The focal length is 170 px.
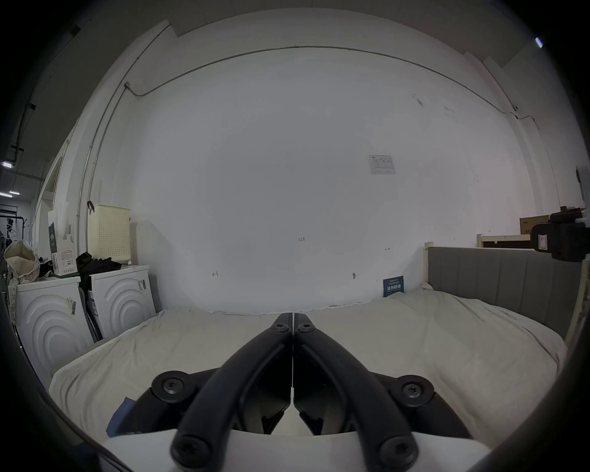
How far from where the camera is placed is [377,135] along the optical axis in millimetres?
1171

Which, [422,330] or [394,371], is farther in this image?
[422,330]

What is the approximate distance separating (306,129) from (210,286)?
138.8 cm

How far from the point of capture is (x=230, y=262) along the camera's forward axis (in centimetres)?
117.2

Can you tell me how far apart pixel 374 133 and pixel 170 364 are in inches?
74.71

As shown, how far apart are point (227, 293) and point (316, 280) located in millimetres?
643

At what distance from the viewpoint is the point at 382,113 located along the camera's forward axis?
117.4 cm

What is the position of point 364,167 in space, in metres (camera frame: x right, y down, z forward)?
(0.516, -0.518, 1.168)

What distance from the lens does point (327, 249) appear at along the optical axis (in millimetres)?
1158

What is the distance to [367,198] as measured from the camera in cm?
116.2

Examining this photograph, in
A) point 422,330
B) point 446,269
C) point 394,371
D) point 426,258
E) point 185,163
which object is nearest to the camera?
point 394,371

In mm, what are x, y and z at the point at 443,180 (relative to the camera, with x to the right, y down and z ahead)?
(1323, -504, 1145)

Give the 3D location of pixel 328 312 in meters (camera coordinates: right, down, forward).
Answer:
(0.199, 0.463, 0.990)

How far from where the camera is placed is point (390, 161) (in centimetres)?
116.5

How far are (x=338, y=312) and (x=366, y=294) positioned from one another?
305 mm

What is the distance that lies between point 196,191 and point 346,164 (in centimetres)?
115.0

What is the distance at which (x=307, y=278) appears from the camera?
1153 millimetres

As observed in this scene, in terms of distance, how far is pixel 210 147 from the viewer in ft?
3.91

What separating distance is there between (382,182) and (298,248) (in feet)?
2.60

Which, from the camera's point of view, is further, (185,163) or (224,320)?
(185,163)

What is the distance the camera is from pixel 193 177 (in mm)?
1193

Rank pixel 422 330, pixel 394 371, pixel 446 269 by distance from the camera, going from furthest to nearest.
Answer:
pixel 446 269 > pixel 422 330 > pixel 394 371

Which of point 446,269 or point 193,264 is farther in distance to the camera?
point 193,264
